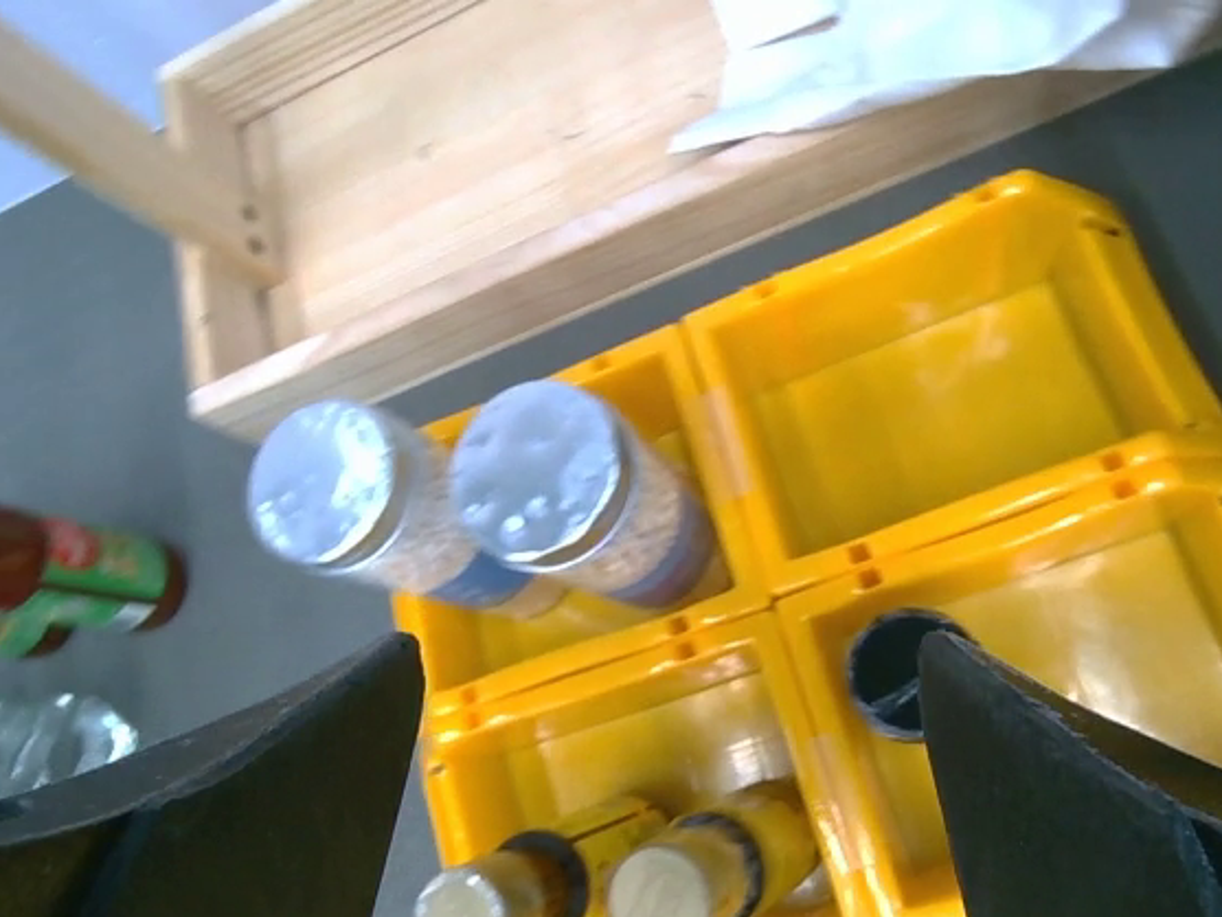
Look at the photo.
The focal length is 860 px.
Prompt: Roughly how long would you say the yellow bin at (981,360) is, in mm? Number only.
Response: 179

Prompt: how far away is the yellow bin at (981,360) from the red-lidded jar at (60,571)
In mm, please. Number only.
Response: 443

